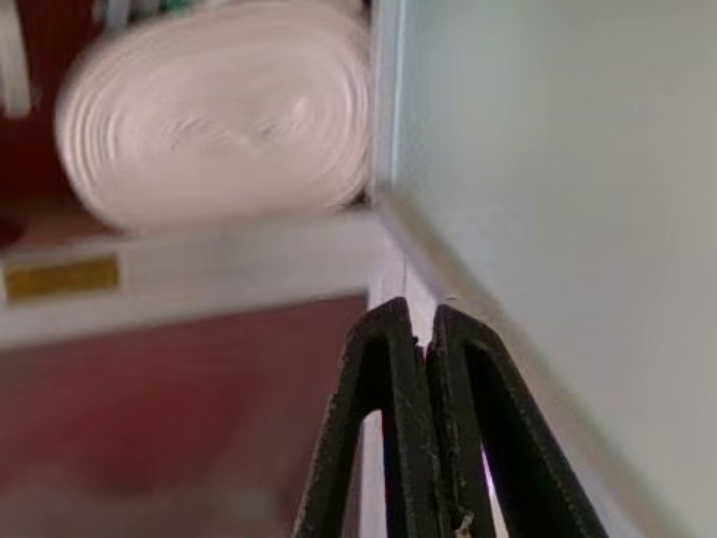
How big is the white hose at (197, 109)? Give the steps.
Real size: about 27.6 cm
Endpoints: (56, 124), (369, 93)
Size in the image = sqrt((369 - 56)^2 + (124 - 93)^2) = 315 px
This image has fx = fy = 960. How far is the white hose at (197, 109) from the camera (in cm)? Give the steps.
Depth = focal length * real size / size in the image = 960 * 27.6 / 315 = 84.1 cm
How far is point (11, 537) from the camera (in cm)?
92.0
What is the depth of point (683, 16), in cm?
44.7
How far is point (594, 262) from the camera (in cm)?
55.0
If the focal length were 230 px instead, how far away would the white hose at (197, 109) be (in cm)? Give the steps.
Depth = focal length * real size / size in the image = 230 * 27.6 / 315 = 20.2 cm
